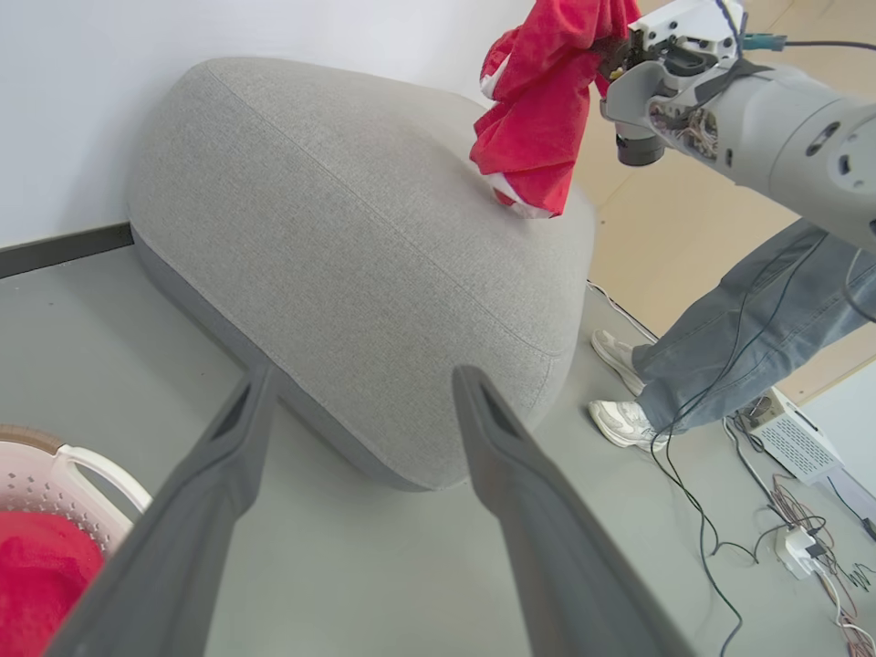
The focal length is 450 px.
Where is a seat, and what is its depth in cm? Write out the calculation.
Location: (354, 247)
Edges: (186, 74), (551, 404)
Size in pixels = √((551 − 186)² + (404 − 74)²) = 492 px
Real size ≈ 53.4 cm
Depth = focal length × real size ÷ size in pixels = 450 × 53.4 ÷ 492 = 48.8 cm
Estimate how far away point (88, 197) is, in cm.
57.7
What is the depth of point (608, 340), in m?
1.379
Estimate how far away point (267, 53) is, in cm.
62.2
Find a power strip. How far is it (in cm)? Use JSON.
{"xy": [797, 553], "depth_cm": 110.5}
